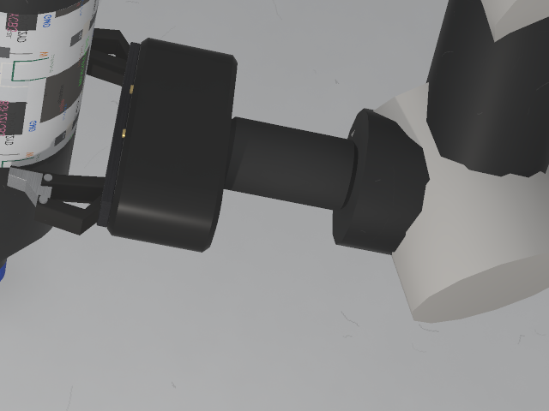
How far back from point <169, 161> is point <321, 278> along the optical axis (cm)? Leave out the unit.
18.2
checking depth order, point <133, 18> or point <57, 91> nearer the camera?
point <57, 91>
What depth would a depth sensor at the camera report for point <105, 39> (cm)? Leave out the unit.
83.2
What depth would a depth sensor at the camera report for point <186, 328> (cm)? Leave out the unit.
92.2
the depth at point <298, 255> (cm)? Leave out the unit.
94.7
